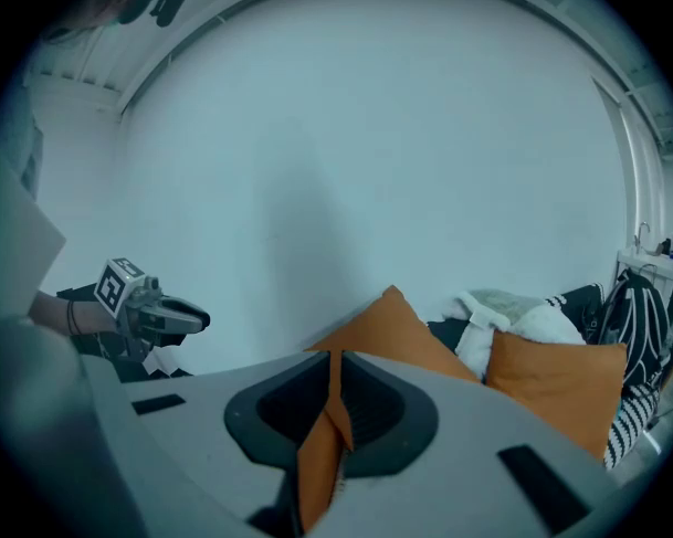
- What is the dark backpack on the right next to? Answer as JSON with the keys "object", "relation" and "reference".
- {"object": "dark backpack", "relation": "next to", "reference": "orange pillow"}
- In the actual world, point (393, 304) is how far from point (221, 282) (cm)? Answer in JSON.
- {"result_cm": 71.3}
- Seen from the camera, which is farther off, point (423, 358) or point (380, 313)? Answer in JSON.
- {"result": "point (380, 313)"}
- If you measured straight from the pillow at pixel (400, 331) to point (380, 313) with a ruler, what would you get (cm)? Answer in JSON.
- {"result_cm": 8.5}
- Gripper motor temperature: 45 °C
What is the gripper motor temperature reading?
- 45 °C
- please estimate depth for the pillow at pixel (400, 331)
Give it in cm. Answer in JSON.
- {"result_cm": 42.1}
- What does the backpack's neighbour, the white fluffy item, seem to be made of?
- It seems to be made of a soft, fleecy fabric.
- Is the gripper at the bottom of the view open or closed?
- Closed on orange fabric
